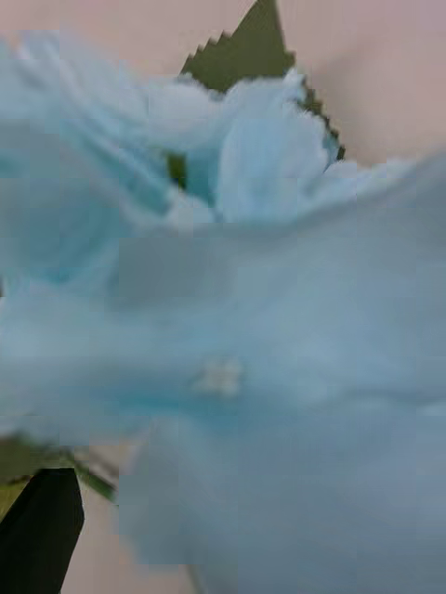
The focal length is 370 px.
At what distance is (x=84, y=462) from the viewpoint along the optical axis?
157 mm

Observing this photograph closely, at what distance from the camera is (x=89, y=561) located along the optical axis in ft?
0.56

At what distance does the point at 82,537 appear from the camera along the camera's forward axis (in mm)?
168

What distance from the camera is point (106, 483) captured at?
6.18 inches

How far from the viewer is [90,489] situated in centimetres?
16.0

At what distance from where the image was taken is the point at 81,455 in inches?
6.18

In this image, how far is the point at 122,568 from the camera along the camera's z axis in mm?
167
